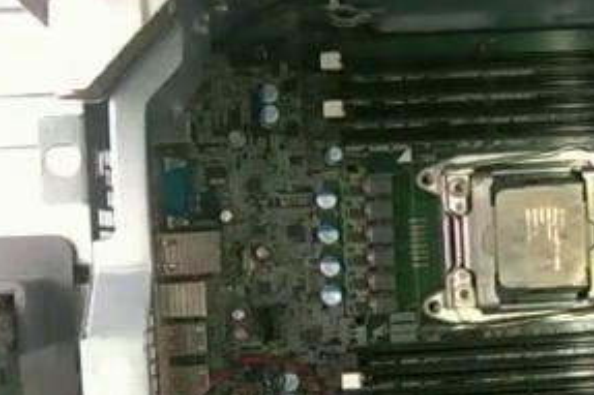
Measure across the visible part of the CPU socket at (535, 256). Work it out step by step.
True size ≈ 7.3 cm
Edges: (531, 152), (539, 320)
Size in pixels = √((539 − 531)² + (320 − 152)²) = 168 px
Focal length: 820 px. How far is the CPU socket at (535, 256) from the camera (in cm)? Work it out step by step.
Distance from the camera = focal length × true size ÷ size in pixels = 820 × 7.3 ÷ 168 = 35.6 cm
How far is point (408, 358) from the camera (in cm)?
35.7
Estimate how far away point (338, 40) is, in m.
0.345
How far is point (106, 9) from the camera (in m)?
0.205
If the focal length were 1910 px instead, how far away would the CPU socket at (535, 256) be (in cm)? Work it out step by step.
Distance from the camera = focal length × true size ÷ size in pixels = 1910 × 7.3 ÷ 168 = 83.0 cm
